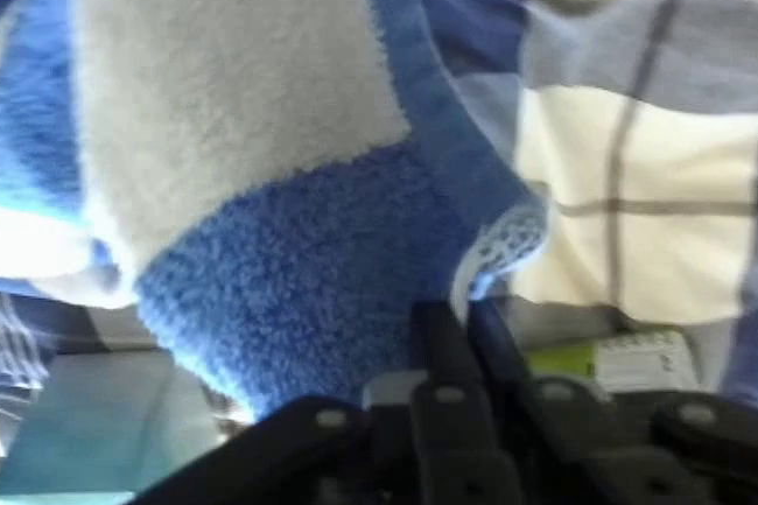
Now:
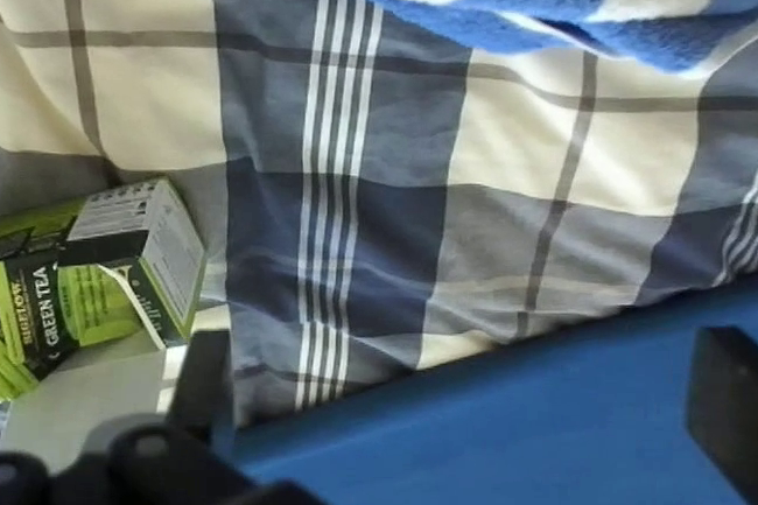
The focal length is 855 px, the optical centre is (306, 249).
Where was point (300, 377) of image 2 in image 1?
hidden
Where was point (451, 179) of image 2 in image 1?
out of view
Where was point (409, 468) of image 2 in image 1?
out of view
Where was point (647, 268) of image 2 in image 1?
out of view
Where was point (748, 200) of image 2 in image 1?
out of view
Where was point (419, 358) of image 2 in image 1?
out of view
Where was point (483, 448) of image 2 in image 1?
out of view
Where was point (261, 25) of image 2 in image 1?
out of view
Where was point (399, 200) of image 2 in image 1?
out of view
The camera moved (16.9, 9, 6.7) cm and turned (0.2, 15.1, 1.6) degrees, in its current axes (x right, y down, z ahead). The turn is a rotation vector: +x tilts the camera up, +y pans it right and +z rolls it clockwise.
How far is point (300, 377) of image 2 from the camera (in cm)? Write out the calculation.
Same point in image 1: hidden, so can't triangulate
Depth ~ 65.2 cm
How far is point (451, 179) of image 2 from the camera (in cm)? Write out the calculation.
Same point in image 1: out of view, so can't triangulate
Depth ~ 53.6 cm
